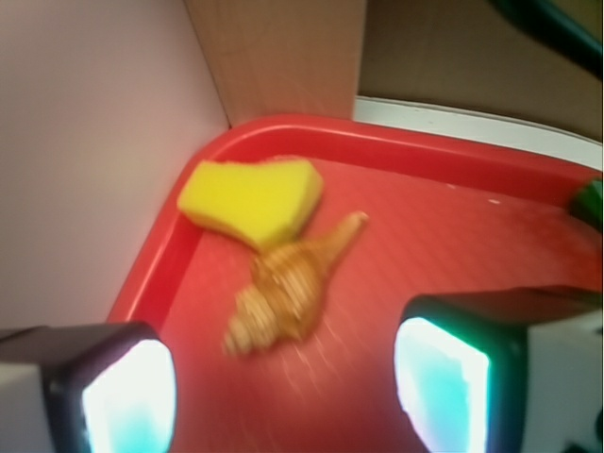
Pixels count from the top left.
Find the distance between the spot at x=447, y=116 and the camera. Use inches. 7.4 inches
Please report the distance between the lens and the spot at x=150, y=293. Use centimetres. 14.0 centimetres
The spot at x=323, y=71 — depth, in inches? 5.8 inches
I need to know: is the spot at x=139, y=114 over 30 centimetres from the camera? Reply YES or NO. NO
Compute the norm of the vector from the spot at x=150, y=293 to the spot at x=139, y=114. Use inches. 3.1 inches
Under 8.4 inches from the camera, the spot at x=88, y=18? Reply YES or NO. YES
